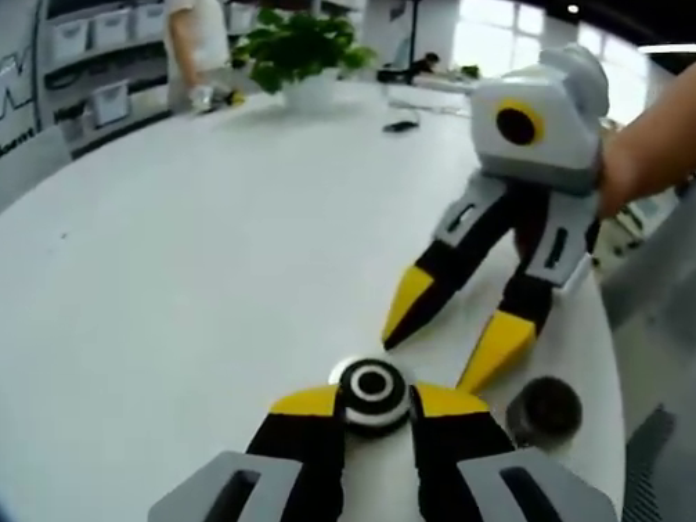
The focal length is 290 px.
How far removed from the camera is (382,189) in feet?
1.112

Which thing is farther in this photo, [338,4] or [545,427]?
[338,4]

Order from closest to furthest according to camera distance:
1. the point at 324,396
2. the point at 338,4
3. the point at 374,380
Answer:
the point at 324,396 < the point at 374,380 < the point at 338,4

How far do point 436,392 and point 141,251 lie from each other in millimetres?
283

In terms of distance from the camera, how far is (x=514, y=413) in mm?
120

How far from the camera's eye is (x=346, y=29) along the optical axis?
0.568 metres

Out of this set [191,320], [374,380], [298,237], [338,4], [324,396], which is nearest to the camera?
[324,396]

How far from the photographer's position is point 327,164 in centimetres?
40.4

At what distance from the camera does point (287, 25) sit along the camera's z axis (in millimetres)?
544

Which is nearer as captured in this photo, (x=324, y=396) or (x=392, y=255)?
(x=324, y=396)

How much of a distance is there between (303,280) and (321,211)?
0.103m

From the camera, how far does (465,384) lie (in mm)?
121

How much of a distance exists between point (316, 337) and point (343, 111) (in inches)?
29.09

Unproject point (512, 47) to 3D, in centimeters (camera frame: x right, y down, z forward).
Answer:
(236.8, -316.1, 297.6)

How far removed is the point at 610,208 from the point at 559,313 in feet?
0.300

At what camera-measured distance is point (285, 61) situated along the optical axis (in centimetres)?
57.7

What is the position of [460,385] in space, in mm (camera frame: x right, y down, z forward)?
(52, 60, 124)

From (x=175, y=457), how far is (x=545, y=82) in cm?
26.7

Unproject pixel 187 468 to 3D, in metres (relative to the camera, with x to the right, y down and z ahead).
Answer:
(-0.083, 0.104, 0.104)

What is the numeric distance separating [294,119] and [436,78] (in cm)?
308.7

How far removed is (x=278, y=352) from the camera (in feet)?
0.545

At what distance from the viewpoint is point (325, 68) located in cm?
61.5

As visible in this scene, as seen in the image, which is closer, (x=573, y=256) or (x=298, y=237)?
(x=573, y=256)
